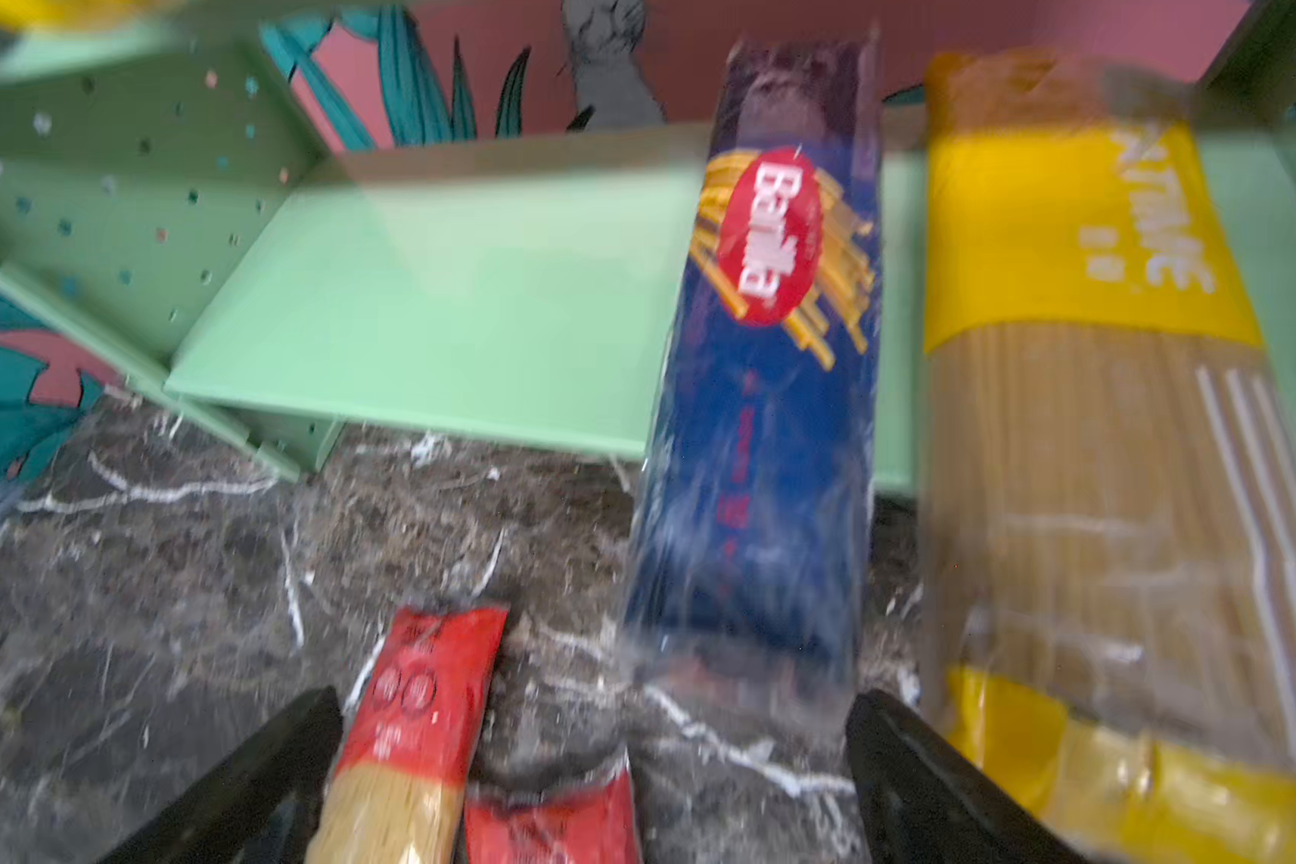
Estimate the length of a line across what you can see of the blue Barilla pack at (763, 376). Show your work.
Actual size ≈ 6.0 cm
Opposite edges: (665, 367), (875, 388)
Size in the image = √((875 − 665)² + (388 − 367)²) = 211 px
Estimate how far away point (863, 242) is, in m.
0.17
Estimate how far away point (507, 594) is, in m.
0.31
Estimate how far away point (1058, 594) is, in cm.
11.5
